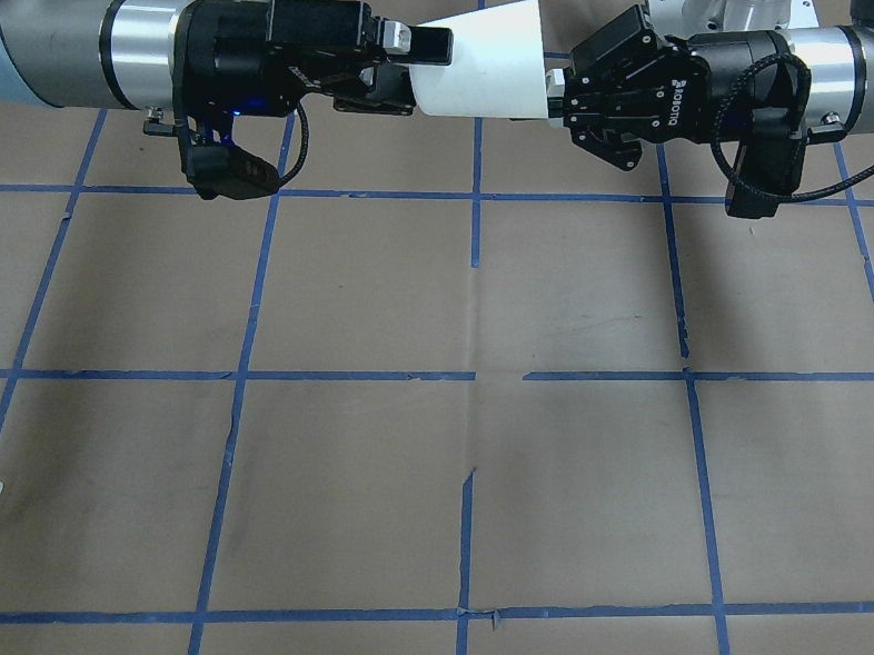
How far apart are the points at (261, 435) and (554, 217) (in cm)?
41.6
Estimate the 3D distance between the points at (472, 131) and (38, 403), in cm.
57.9
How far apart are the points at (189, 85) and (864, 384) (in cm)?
74.1
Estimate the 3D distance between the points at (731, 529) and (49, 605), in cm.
65.3
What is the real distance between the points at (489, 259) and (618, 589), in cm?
38.9
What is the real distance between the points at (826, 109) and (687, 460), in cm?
43.2
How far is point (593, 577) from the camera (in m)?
0.753
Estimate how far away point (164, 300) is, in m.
0.875
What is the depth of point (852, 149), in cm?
103.3
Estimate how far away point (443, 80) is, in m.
0.483
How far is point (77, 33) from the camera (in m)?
0.494
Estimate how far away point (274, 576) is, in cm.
74.3
